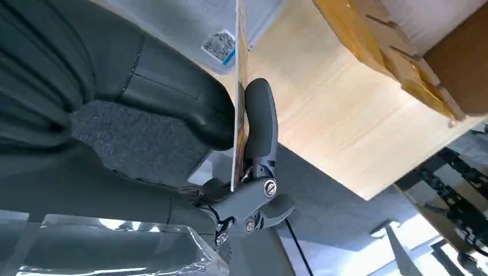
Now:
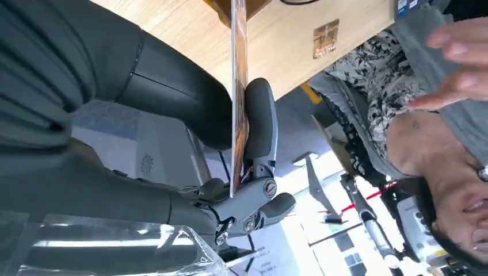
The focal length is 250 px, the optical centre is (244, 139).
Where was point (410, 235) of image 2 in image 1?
out of view
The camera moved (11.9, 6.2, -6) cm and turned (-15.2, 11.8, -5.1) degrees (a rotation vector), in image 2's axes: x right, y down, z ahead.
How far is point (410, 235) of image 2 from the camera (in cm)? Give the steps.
Same point in image 1: out of view, so can't triangulate
Estimated depth ≈ 149.4 cm
